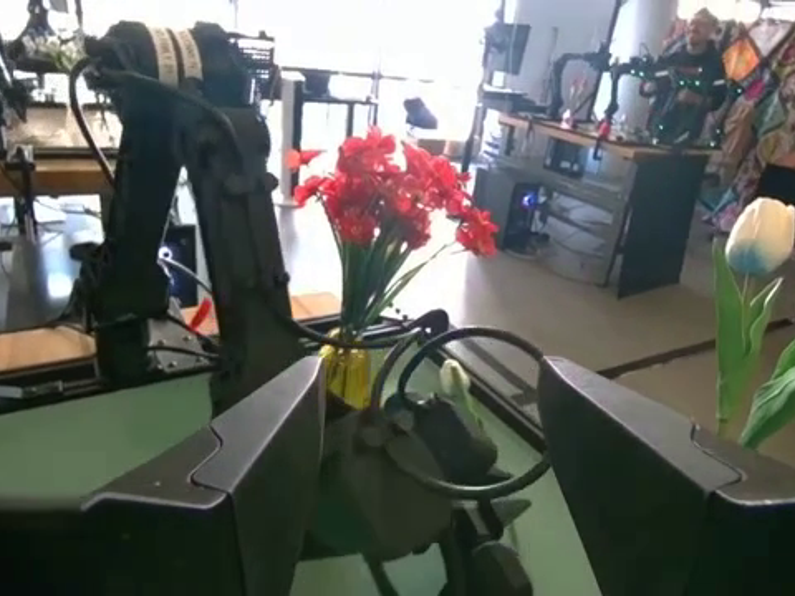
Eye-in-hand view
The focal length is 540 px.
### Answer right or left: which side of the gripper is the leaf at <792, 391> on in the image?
Right.

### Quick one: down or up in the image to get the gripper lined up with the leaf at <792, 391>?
Down.

